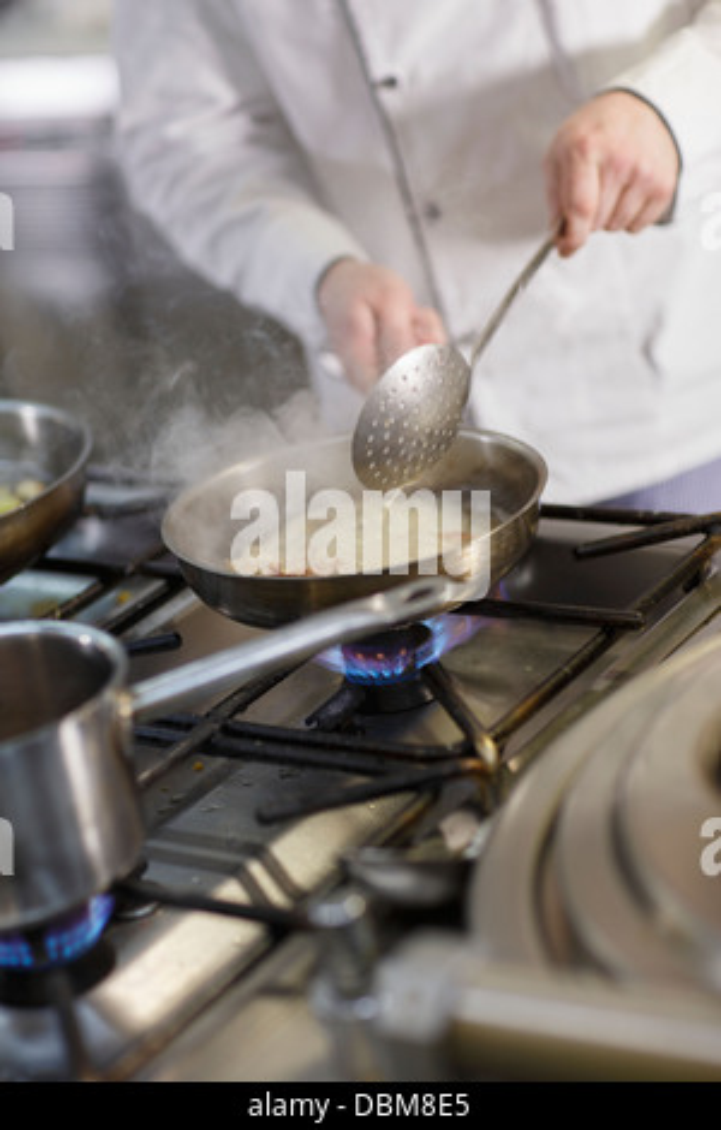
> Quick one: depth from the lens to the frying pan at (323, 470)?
5.0 ft
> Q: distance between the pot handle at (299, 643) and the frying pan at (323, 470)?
1.5 ft
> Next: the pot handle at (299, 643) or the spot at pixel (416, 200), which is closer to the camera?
The pot handle at (299, 643)
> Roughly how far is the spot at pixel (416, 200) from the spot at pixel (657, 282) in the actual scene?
0.8 ft
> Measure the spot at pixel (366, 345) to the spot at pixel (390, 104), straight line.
0.8 ft
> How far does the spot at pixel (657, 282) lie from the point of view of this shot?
6.3 ft
